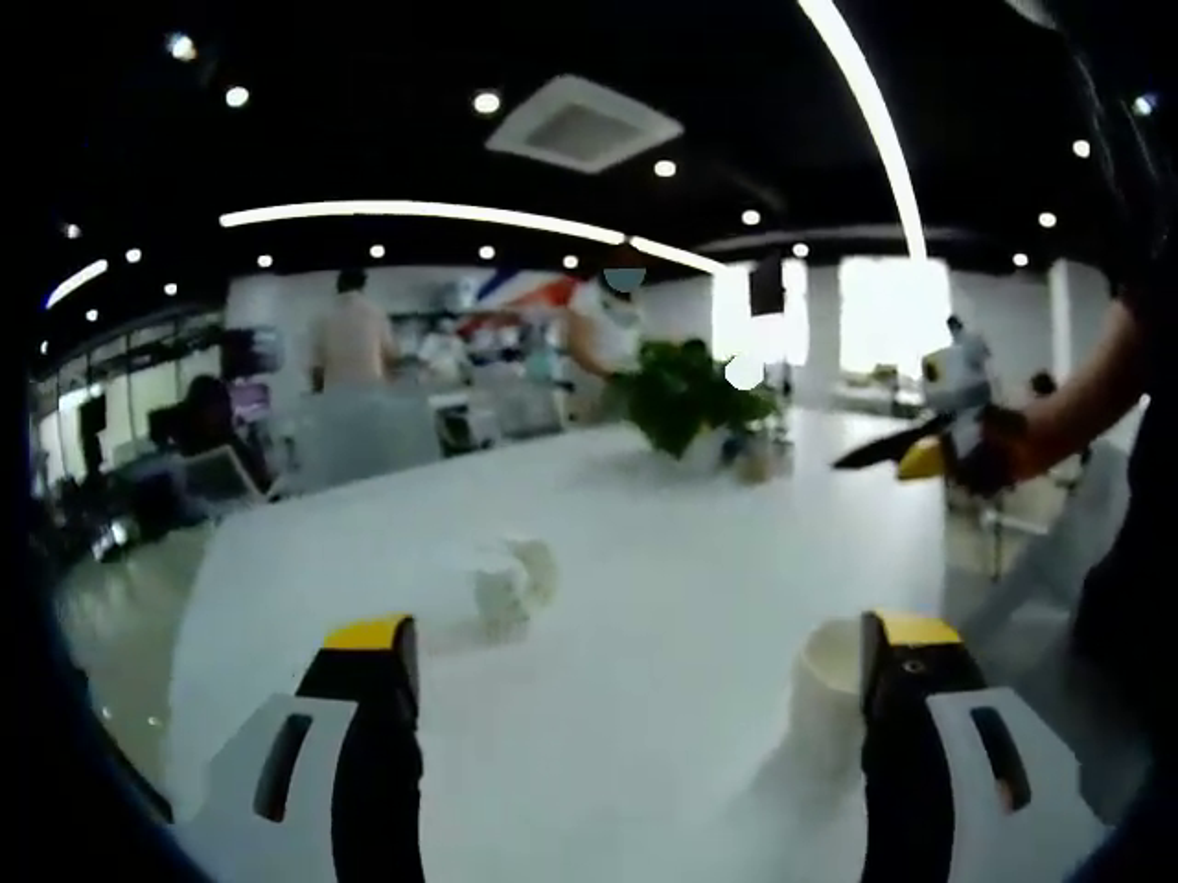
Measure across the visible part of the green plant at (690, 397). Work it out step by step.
Real size ~ 23.4 cm
Endpoints: (651, 442), (722, 363)
Size in pixels = sqrt((722 - 651)**2 + (442 - 363)**2) = 106 px
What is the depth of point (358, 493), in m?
0.796
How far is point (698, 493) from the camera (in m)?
0.784
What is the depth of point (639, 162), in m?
2.908
